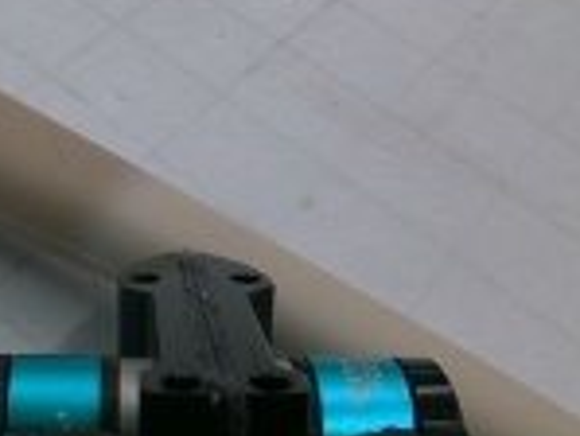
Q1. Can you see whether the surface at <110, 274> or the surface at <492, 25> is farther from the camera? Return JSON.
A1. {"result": "surface at <492, 25>"}

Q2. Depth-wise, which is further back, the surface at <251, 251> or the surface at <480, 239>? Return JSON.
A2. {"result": "surface at <480, 239>"}

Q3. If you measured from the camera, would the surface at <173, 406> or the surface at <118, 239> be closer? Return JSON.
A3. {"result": "surface at <173, 406>"}

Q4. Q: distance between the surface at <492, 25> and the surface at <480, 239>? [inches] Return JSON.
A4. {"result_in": 2}

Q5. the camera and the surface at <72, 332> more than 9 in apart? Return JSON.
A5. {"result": false}

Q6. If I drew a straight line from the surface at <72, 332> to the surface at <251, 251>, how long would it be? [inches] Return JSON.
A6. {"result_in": 1}

